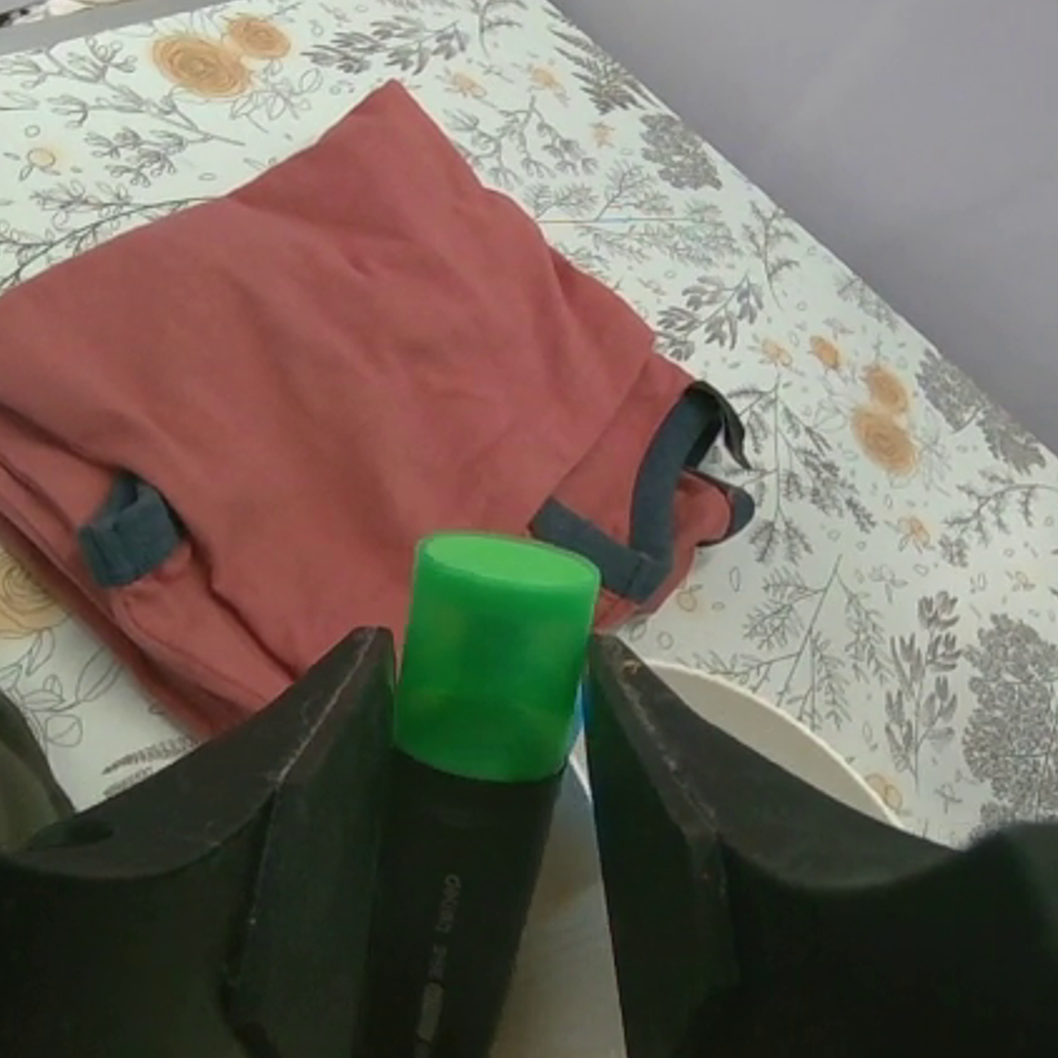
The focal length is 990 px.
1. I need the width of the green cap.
The breadth of the green cap is about 1.0 inches.
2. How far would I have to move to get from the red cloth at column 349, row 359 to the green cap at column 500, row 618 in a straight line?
The straight-line distance between the red cloth at column 349, row 359 and the green cap at column 500, row 618 is 7.9 inches.
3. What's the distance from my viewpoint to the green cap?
The depth at the green cap is 5.2 inches.
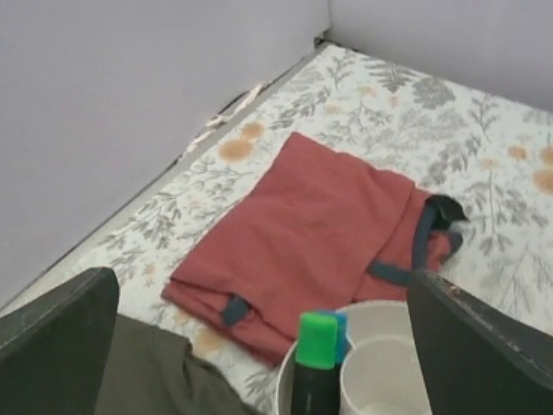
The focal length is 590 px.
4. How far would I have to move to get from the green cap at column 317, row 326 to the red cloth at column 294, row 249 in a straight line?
The straight-line distance between the green cap at column 317, row 326 and the red cloth at column 294, row 249 is 6.7 inches.
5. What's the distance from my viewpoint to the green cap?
The depth at the green cap is 15.5 inches.
